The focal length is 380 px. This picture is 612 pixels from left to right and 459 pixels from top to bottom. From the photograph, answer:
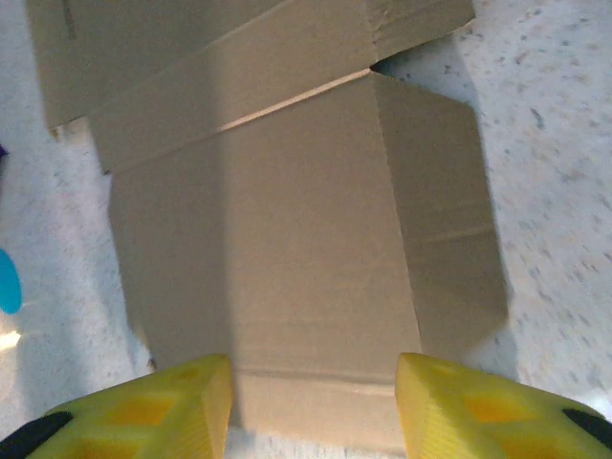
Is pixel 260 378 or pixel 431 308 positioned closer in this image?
pixel 431 308

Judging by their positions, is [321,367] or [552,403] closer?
[552,403]

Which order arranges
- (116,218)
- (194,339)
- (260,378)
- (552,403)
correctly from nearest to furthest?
1. (552,403)
2. (260,378)
3. (194,339)
4. (116,218)

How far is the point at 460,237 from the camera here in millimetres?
157

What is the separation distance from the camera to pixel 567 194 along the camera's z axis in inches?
5.53

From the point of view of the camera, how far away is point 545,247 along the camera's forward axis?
14.7 cm

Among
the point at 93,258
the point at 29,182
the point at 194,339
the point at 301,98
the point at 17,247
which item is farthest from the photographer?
the point at 17,247

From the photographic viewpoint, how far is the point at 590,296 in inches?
5.56

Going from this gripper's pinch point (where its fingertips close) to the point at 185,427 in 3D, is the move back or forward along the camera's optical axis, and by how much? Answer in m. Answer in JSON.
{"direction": "back", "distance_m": 0.030}

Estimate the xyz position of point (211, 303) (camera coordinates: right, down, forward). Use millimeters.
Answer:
(-58, 43, 229)

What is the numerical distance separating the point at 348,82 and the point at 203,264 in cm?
13.4

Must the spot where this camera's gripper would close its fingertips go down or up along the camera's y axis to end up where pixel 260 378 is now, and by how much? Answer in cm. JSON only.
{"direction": "down", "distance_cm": 5.0}

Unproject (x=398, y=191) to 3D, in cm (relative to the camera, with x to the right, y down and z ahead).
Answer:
(3.8, -1.7, 15.7)

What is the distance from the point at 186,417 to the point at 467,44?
0.535ft

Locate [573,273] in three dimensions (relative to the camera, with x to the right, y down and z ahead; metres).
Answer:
(0.103, 0.015, 0.143)

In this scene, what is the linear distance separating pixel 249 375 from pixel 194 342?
4.7cm

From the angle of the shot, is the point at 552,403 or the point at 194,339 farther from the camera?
the point at 194,339

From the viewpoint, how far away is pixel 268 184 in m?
0.190

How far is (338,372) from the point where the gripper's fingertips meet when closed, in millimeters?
102

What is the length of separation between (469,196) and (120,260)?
248 mm

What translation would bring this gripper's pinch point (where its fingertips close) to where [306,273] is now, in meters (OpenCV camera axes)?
(-0.002, -0.015, 0.094)

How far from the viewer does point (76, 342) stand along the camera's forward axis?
1.136 feet

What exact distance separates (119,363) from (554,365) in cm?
31.3

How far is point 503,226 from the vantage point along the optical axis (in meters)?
0.153

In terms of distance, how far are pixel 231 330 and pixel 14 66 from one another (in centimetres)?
32.1

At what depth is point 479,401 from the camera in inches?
2.79

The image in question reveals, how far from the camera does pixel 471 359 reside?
0.166 metres
